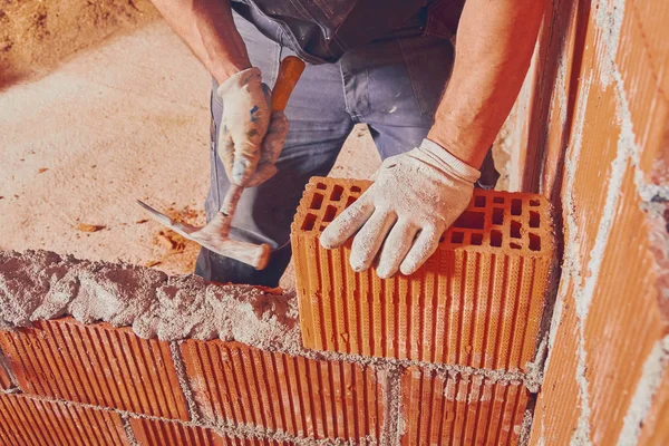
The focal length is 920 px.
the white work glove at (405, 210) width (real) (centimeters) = 9.4
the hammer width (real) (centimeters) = 17.4
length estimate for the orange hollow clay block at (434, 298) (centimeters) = 25.0
